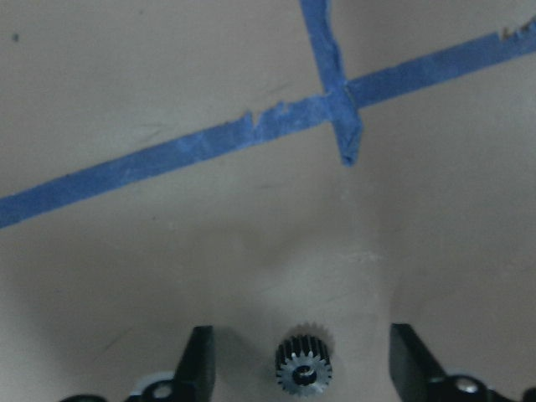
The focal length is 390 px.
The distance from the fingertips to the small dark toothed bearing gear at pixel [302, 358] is 1.1 centimeters.
